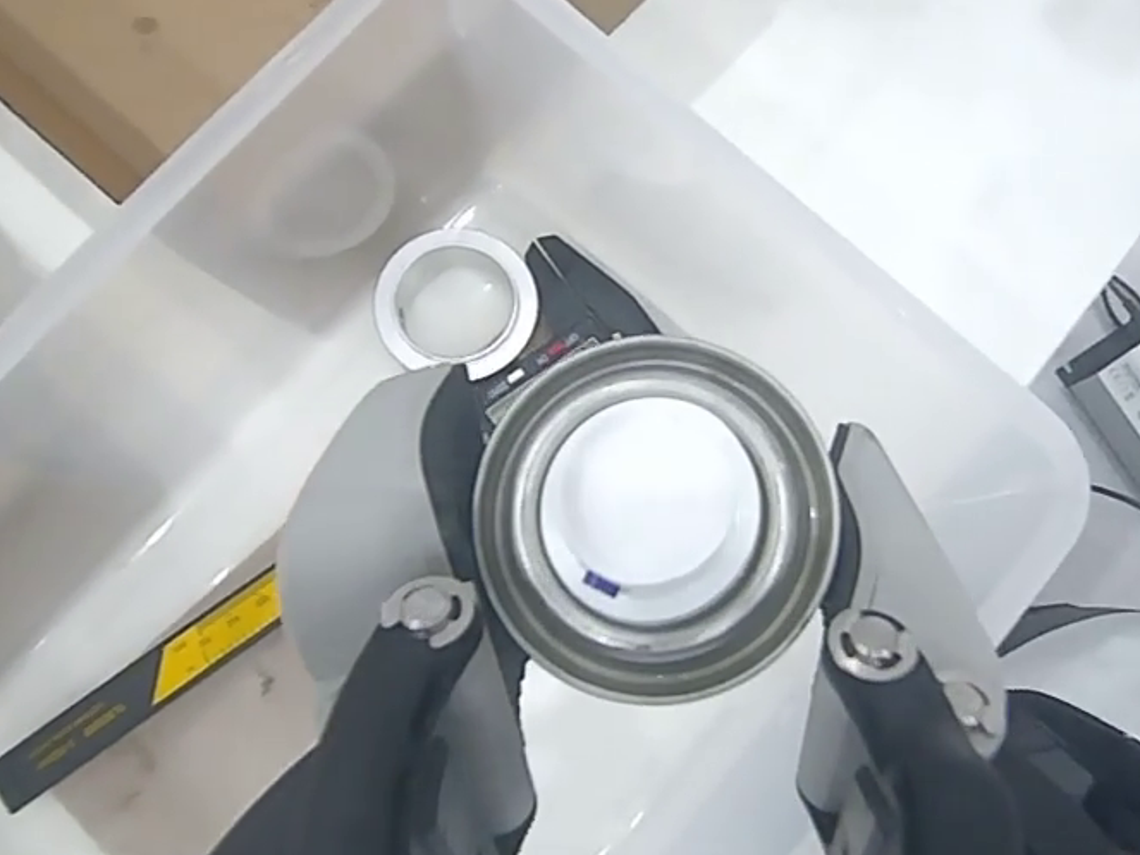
### Grasp planning: width of the round metal bearing at pixel (757, 616)? Roughly is fine.
2 inches

### For the log: distance between the black strip at pixel (138, 697) and the round metal bearing at pixel (757, 616)?
(A) 8 inches (B) 17 inches
A

### I want the one farther from the camera, the black strip at pixel (138, 697) or the round metal bearing at pixel (757, 616).
(A) the round metal bearing (B) the black strip
B

